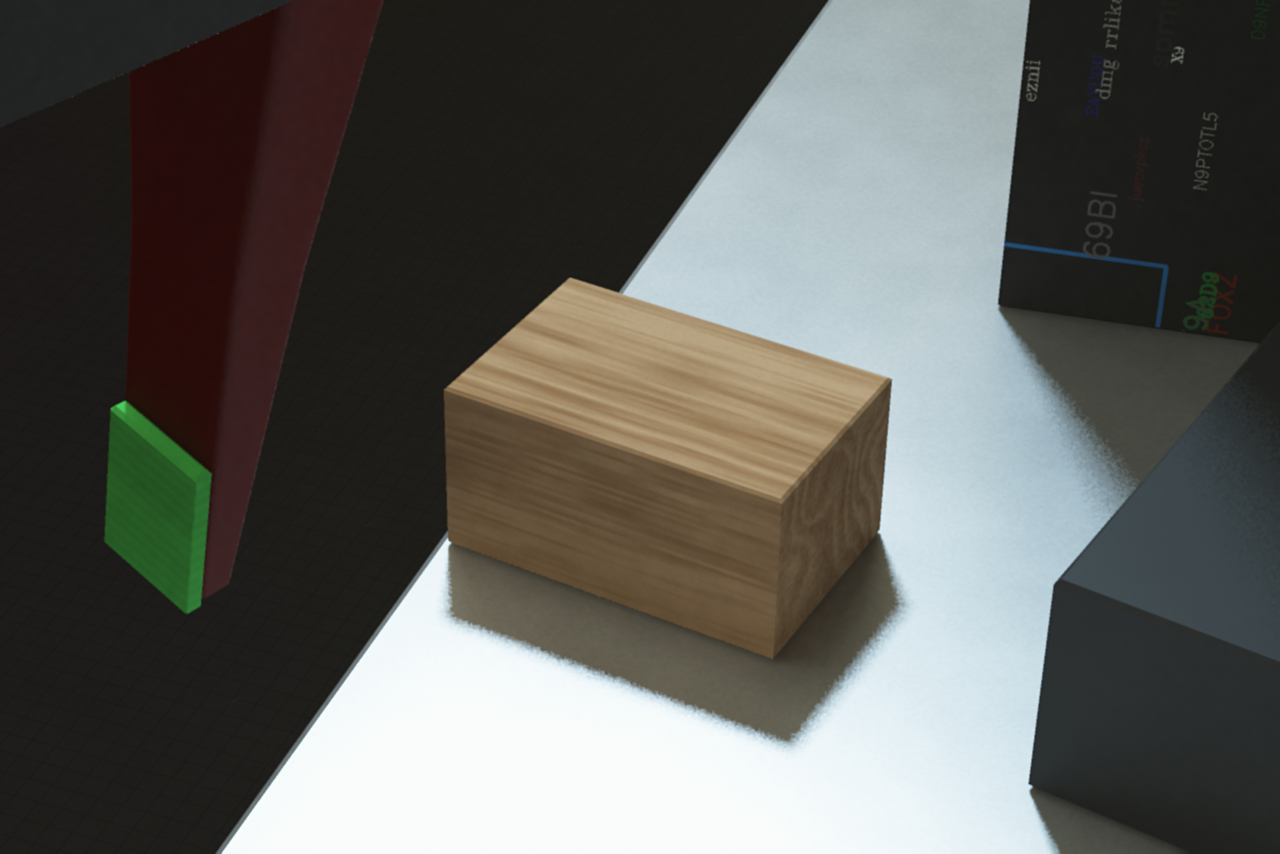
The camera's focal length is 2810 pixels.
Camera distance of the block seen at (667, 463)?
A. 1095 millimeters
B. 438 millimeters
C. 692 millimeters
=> B.
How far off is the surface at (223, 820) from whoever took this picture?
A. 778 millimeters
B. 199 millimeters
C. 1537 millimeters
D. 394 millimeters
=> C.
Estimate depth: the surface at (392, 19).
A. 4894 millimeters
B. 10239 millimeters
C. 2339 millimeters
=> C.
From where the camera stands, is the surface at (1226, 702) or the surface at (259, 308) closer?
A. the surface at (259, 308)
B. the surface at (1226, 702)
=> A.
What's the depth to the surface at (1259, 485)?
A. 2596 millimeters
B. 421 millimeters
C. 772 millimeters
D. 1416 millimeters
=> B.
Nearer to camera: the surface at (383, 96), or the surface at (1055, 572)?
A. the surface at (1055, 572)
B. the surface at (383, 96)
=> A.
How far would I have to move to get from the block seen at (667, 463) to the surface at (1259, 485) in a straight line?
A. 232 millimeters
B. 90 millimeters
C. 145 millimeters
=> B.
